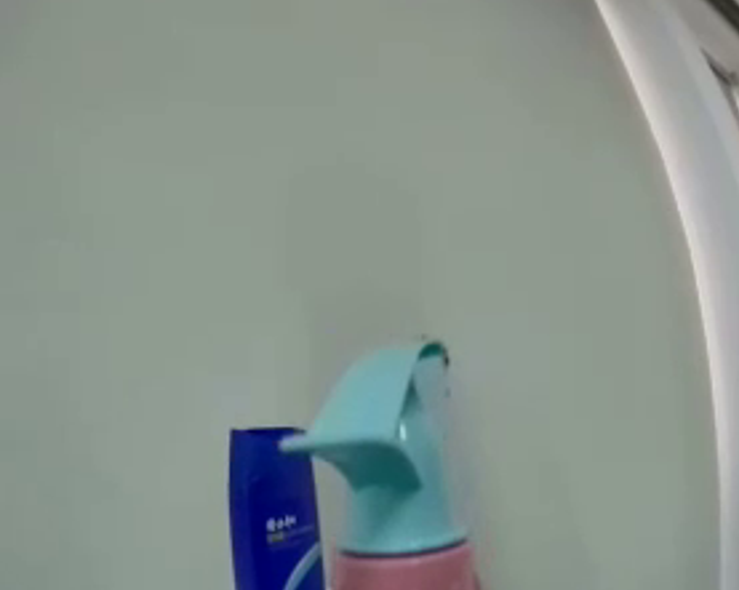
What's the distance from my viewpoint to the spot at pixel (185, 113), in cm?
~51 cm
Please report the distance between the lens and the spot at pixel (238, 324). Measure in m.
~0.43 m
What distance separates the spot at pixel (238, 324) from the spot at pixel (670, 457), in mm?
~728 mm
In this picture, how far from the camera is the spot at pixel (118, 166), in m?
~0.46 m
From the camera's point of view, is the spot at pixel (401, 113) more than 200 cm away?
no
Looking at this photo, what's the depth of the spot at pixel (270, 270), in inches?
~18 in
